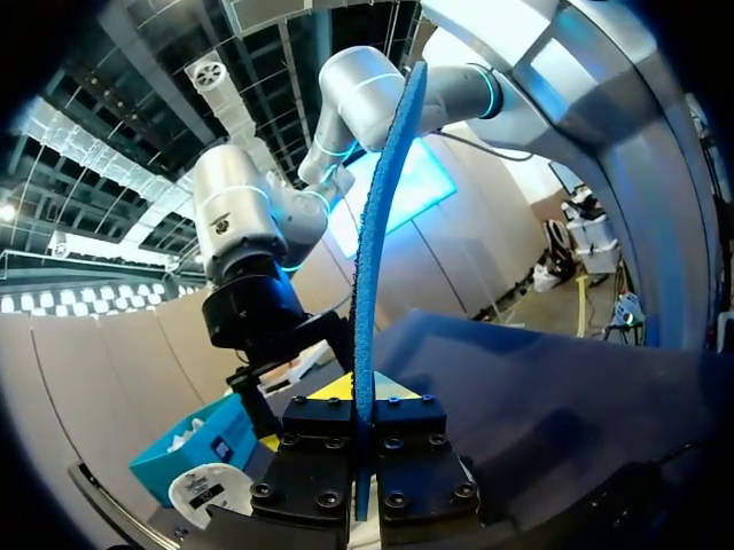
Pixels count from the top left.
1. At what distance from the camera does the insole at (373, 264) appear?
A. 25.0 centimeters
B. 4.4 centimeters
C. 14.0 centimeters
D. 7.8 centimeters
D
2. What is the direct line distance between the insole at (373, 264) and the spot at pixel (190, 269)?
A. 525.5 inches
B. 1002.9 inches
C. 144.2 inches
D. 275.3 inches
D
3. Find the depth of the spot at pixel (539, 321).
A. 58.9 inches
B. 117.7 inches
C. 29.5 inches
A
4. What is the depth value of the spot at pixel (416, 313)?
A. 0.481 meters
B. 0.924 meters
B
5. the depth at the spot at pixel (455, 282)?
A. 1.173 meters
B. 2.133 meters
B
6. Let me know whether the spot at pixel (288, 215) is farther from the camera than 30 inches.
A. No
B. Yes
A
